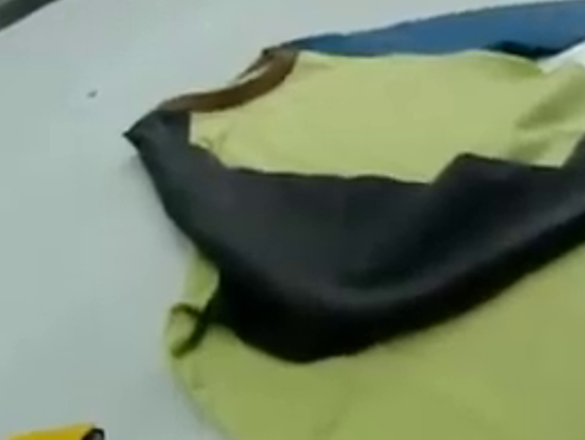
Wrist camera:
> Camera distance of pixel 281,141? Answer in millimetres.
324
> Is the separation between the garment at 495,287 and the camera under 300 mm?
yep
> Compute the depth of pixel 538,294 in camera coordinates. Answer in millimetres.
204
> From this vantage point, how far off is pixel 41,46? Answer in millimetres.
629
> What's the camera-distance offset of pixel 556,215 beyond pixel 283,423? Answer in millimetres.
38
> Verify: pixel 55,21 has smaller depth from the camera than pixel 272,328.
nope
